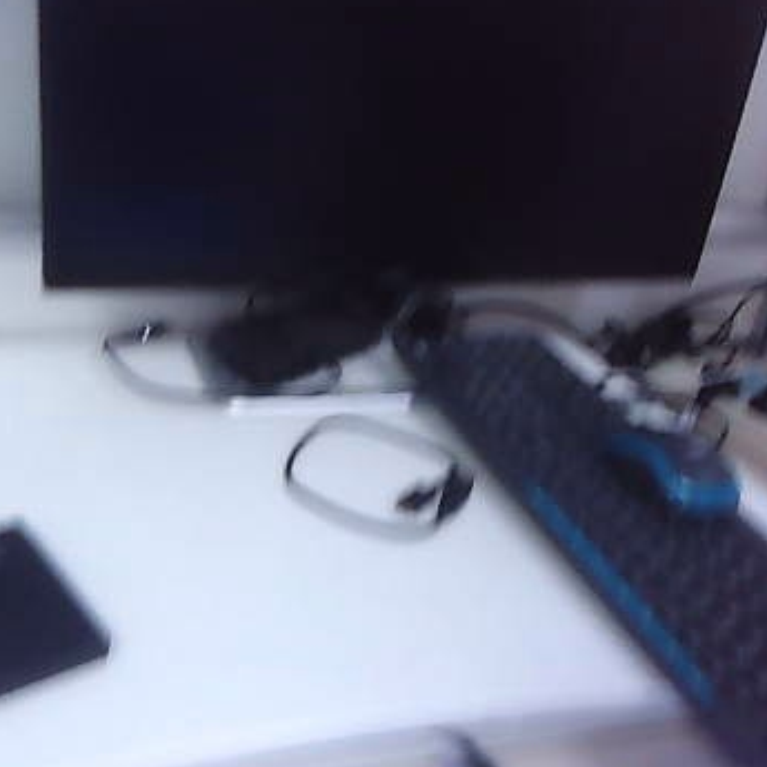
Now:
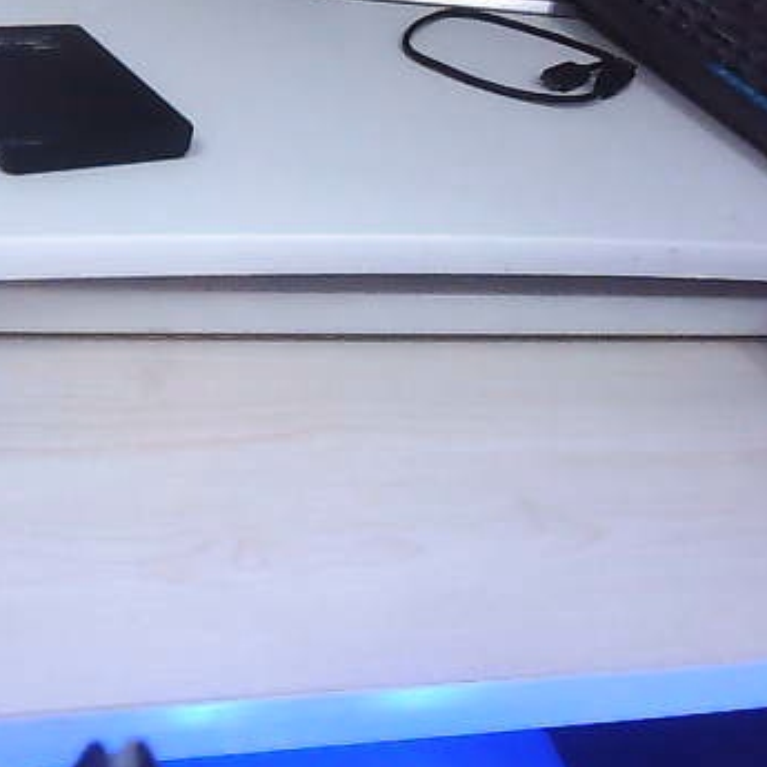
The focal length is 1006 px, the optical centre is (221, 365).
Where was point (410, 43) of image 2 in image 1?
[291, 471]
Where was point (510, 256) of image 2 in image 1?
[363, 727]
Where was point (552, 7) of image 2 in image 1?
[411, 401]
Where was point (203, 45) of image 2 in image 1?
[122, 503]
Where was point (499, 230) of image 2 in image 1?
[353, 705]
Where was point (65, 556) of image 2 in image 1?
out of view
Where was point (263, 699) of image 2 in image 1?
out of view
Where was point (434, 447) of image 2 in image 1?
out of view
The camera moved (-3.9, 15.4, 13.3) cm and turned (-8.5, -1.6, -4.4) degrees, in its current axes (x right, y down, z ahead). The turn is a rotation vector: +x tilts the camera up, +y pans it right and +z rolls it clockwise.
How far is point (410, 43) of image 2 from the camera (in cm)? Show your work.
Same point in image 1: (291, 471)
Lens distortion: small
Corrected for the turn = (291, 471) rotated by (8.5, 1.6, 4.4) degrees = (316, 328)
Disparity in y = 328 - 43 = 285 px
Pixels from centre = 328 - 365 = -37 px
Depth = (focal length × move down - pixels from centre × move ahead) / disparity = (1006 × 15.4 - (-37) × 13.3) / 285 = (15492.4 - (-492.1)) / 285 = 15984.5 / 285 = 56.1 cm
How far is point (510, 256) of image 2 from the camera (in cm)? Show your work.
Same point in image 1: (363, 727)
Lens distortion: small
Corrected for the turn = (363, 727) rotated by (8.5, 1.6, 4.4) degrees = (364, 577)
Disparity in y = 577 - 256 = 321 px
Pixels from centre = 577 - 365 = 212 px
Depth = (focal length × move down - pixels from centre × move ahead) / disparity = (1006 × 15.4 - 212 × 13.3) / 321 = (15492.4 - 2819.6) / 321 = 12672.8 / 321 = 39.5 cm
